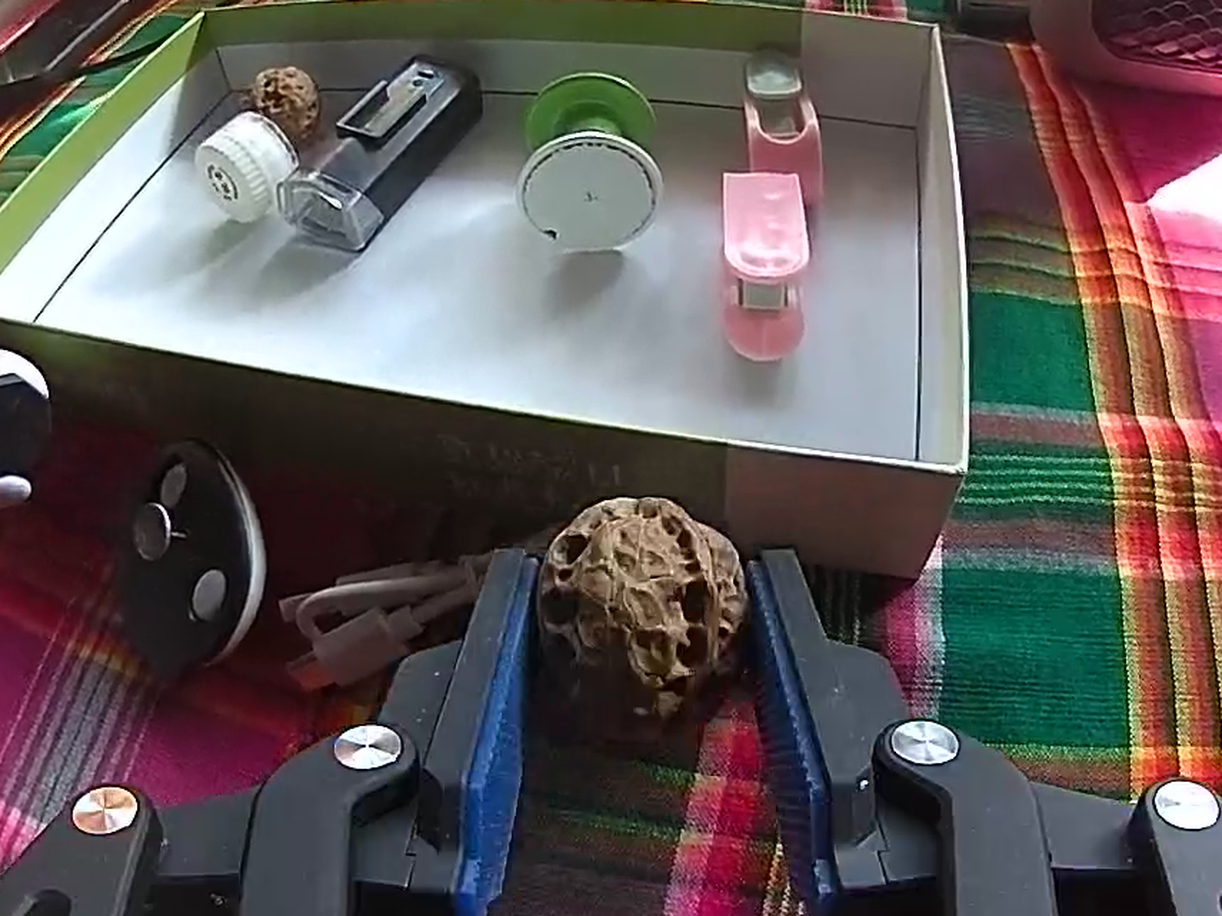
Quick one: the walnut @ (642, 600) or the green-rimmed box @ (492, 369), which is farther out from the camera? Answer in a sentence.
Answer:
That's the green-rimmed box.
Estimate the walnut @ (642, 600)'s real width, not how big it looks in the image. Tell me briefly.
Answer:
roughly 2.8 cm
